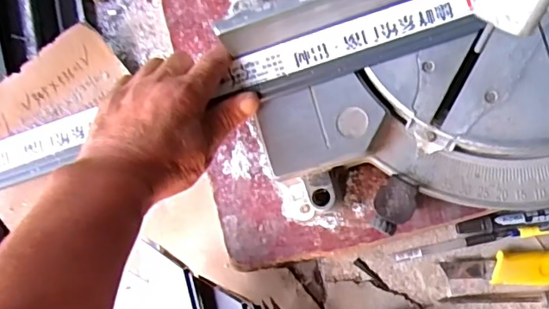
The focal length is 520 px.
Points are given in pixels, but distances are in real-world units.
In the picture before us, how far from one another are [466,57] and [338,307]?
269mm

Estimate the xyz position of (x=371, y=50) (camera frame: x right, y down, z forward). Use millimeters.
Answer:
(80, -85, 425)

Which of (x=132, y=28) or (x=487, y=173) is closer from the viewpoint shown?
(x=487, y=173)

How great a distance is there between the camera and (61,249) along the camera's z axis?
29.8 cm

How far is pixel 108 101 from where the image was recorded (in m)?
0.412

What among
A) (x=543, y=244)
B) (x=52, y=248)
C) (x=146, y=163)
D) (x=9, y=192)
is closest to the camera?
(x=52, y=248)

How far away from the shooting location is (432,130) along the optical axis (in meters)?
0.417

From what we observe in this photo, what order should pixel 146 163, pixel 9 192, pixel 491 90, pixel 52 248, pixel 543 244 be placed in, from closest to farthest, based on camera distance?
pixel 52 248
pixel 146 163
pixel 491 90
pixel 543 244
pixel 9 192

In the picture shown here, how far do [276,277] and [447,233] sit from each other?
178 millimetres

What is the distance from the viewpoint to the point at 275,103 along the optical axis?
1.439 feet

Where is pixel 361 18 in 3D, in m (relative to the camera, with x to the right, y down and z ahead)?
(0.071, -0.110, 0.421)

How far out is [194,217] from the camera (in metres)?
0.554

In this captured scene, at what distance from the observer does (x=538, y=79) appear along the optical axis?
0.397 meters

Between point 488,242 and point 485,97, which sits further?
point 488,242

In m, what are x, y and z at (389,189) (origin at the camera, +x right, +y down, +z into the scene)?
(0.094, 0.029, 0.418)

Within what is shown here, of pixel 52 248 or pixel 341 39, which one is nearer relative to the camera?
pixel 52 248

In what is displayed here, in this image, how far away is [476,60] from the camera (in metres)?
0.414

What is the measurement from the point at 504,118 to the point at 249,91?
0.207m

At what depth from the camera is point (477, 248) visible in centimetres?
49.7

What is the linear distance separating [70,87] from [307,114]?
270 mm

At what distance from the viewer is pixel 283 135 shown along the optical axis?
0.436m

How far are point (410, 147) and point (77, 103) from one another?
1.130 feet

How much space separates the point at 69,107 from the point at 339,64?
0.293m
